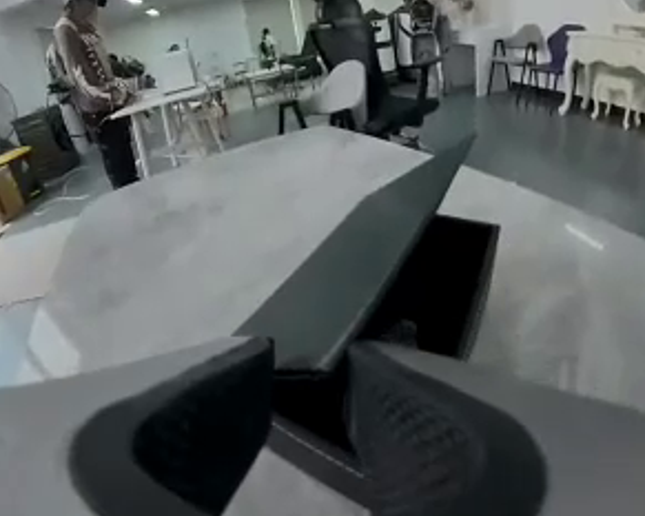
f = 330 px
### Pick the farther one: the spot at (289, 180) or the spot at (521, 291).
the spot at (289, 180)

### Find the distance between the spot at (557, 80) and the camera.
about 281.5 cm

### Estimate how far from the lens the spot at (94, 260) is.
about 48.5 cm

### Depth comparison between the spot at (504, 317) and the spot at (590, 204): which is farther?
the spot at (590, 204)

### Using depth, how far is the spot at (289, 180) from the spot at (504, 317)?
about 44.2 cm

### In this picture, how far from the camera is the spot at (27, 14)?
about 326.0 cm

